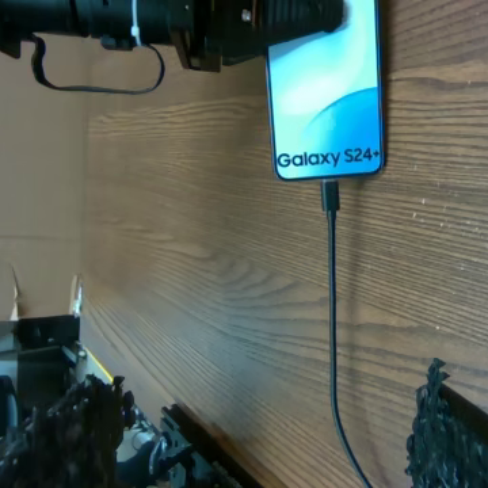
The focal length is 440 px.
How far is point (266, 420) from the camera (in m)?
0.409
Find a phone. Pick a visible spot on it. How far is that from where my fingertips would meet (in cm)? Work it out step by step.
Where the fingertips would meet: at (271, 403), depth: about 9.5 cm
Phone: at (323, 65), depth: about 29.0 cm
Ahead = object depth - fingertip depth = 29.0 - 9.5 = 19.5 cm
Right of the fingertips: about 3.4 cm
Down from the fingertips: about -15.1 cm
Total distance = sqrt(ahead^2 + right^2 + down^2) = sqrt(19.5^2 + 3.4^2 + (-15.1)^2) = 24.9 cm
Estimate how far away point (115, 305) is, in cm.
70.2
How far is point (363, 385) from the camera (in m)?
0.320
